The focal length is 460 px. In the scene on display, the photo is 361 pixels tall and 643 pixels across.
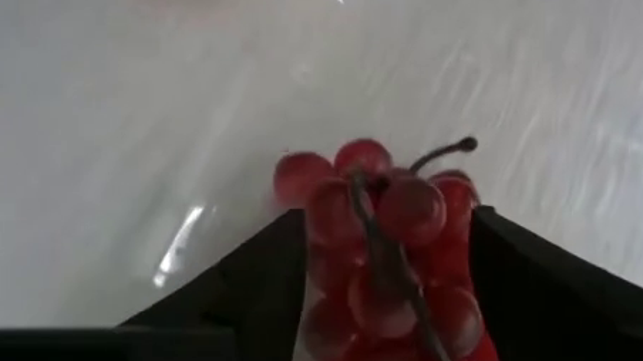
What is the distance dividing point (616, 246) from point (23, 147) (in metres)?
0.209

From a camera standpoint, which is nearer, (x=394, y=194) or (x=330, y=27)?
(x=394, y=194)

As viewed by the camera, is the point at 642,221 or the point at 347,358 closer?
the point at 347,358

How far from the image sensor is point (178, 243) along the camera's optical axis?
5.70 inches

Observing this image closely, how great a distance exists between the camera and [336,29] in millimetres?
168

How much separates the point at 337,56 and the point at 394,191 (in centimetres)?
7.3

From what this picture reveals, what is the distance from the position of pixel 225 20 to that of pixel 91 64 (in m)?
0.045

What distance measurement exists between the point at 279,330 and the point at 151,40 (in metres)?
0.114

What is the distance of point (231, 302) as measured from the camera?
6.6cm

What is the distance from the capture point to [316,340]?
0.379 feet

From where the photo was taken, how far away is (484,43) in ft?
0.587

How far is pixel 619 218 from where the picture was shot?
176mm

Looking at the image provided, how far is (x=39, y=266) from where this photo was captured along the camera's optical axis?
0.449ft

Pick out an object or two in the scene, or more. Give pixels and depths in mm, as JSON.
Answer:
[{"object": "red grapes", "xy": [386, 277], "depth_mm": 109}]

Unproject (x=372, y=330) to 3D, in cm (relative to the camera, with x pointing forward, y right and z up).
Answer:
(10.8, 1.2, -3.4)

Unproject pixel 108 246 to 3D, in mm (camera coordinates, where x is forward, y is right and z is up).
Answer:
(141, -62, -19)

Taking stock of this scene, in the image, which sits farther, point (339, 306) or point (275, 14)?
point (275, 14)

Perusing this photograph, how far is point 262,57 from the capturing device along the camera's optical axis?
0.527 feet
